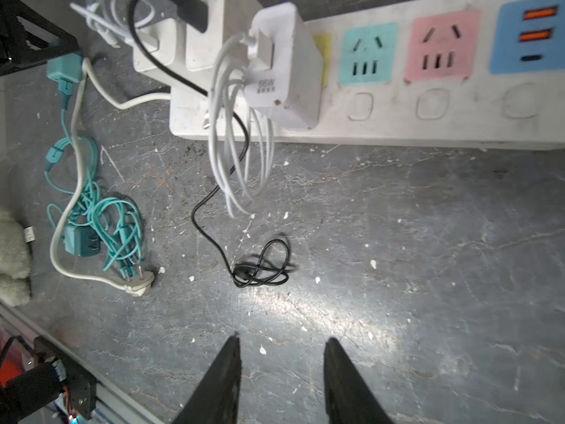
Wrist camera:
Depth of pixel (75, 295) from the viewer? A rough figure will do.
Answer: approx. 0.41 metres
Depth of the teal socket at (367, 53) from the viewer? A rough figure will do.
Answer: approx. 0.16 metres
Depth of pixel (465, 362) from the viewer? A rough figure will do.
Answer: approx. 0.17 metres
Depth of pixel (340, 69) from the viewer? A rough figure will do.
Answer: approx. 0.16 metres
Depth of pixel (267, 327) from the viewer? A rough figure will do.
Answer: approx. 0.24 metres
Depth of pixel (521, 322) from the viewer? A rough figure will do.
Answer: approx. 0.15 metres
